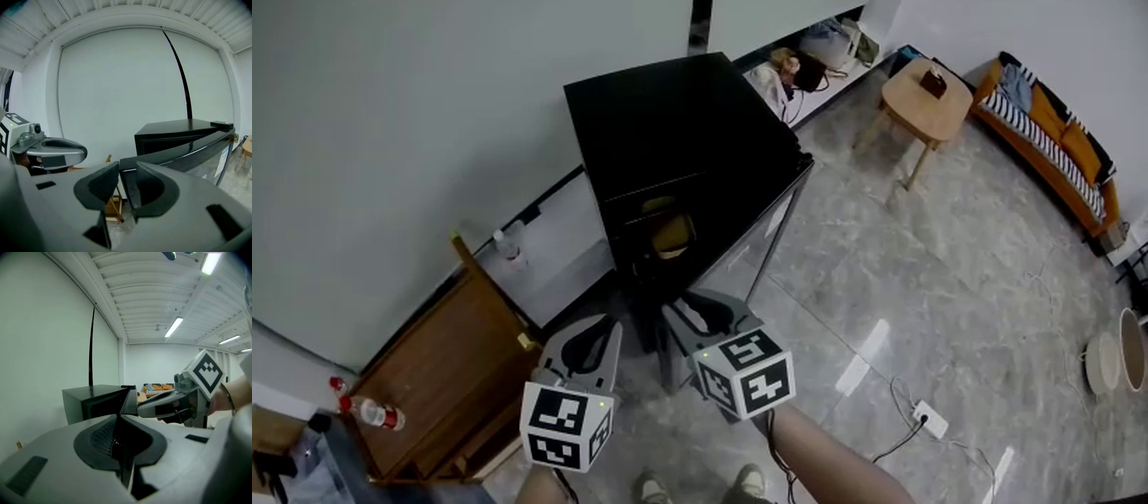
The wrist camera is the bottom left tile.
(1) What's the camera's distance to the fridge at pixel x=91, y=402? Reply in plain English.
Solution: The z-distance from the camera to the fridge at pixel x=91, y=402 is 0.28 meters.
(2) Point x=132, y=370 is less than 10 meters from camera, true? Write 1 for yes and 0 for no.
Solution: 1
(3) I'd like to know which is nearer the camera: point x=98, y=329 or point x=58, y=366. Reply in plain English.
Solution: When point x=98, y=329 and point x=58, y=366 are compared by distance to the camera, the closer is point x=58, y=366.
